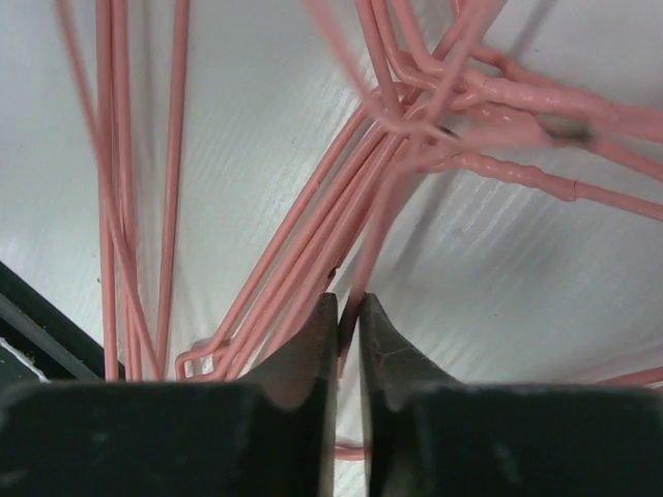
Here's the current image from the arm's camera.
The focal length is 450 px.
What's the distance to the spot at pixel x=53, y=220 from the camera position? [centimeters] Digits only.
21.4
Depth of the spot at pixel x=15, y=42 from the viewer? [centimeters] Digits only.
19.4
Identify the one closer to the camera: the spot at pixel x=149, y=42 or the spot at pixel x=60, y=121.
spot at pixel x=149, y=42
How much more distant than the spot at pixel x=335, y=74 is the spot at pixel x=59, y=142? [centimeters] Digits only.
5.2
